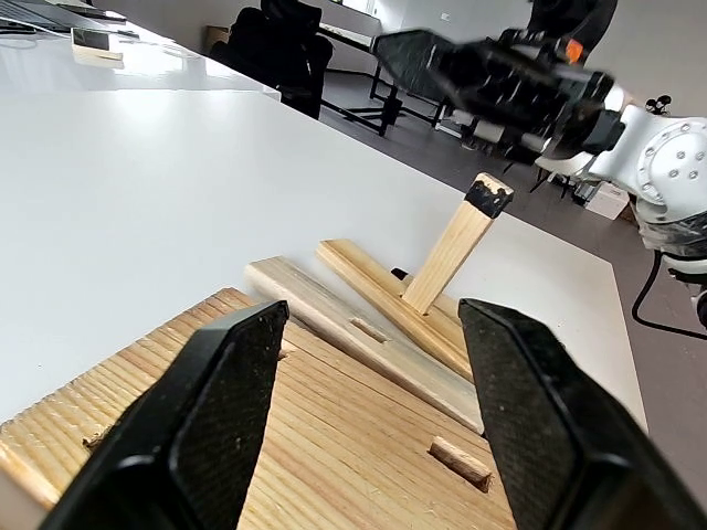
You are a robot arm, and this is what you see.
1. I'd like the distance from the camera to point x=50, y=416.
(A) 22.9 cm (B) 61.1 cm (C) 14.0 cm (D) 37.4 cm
(C) 14.0 cm
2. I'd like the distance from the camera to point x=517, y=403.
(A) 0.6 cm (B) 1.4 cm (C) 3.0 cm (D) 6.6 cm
(D) 6.6 cm
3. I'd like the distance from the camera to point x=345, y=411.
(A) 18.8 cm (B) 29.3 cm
(A) 18.8 cm
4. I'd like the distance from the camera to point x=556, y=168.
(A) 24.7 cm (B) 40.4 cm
(A) 24.7 cm
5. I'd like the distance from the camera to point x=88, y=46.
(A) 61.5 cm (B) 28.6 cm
(A) 61.5 cm
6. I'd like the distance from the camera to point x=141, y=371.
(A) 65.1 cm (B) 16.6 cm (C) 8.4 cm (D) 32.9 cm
(B) 16.6 cm
